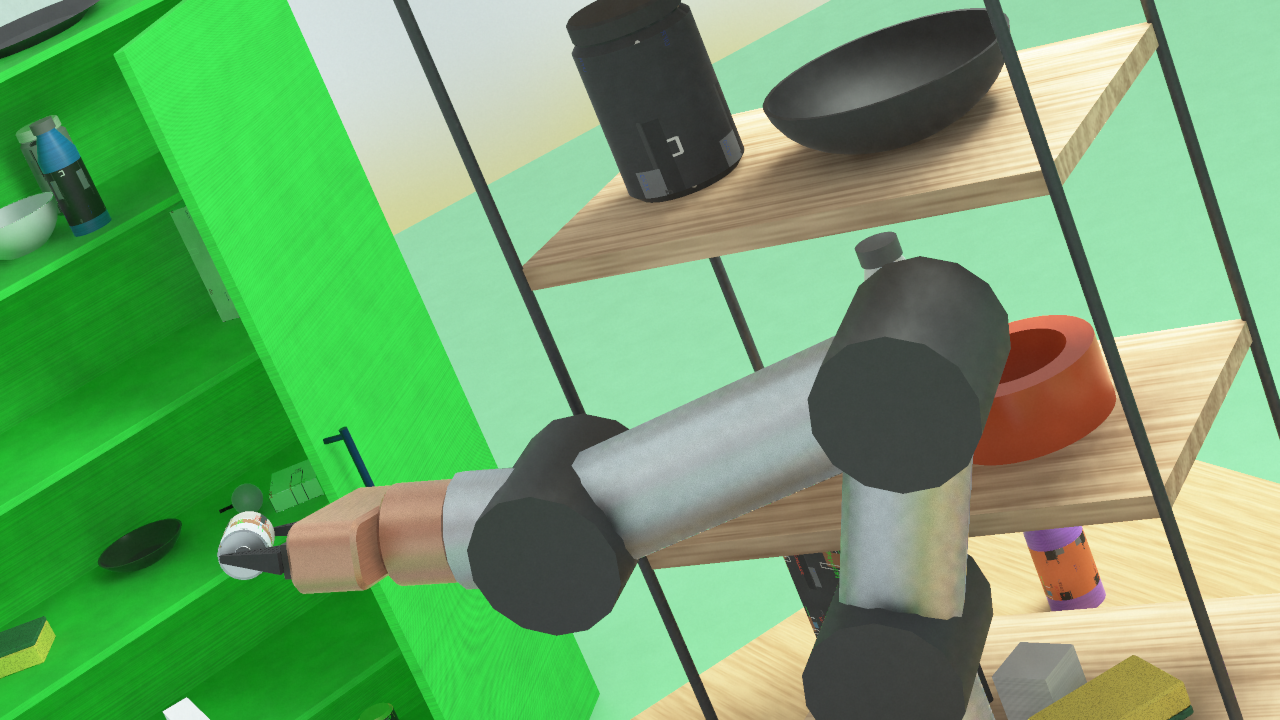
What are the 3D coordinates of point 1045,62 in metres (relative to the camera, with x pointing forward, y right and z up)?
(1.502, 0.258, 0.189)

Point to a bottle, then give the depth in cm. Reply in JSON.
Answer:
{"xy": [1066, 568], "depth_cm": 175.6}

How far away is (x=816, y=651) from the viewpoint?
138.3 centimetres

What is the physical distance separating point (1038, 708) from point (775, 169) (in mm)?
418

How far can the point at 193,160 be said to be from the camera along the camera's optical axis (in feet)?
8.978

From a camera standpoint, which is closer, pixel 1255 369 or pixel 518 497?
pixel 518 497

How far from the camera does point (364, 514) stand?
1468 mm

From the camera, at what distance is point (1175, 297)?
12.893 ft

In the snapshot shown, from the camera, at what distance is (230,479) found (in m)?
3.391

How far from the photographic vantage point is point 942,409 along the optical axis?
50.65 inches

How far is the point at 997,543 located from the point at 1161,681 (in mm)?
360

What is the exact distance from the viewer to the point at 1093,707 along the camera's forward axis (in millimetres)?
1573

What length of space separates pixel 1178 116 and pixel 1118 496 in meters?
0.266

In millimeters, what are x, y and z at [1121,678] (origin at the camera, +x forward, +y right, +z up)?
(1592, 325, -215)

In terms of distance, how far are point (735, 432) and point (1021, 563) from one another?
0.583 metres

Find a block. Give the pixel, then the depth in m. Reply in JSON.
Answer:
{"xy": [1037, 677], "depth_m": 1.602}

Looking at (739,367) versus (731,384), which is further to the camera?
(739,367)

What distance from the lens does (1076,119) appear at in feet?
4.530

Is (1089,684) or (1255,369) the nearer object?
(1089,684)
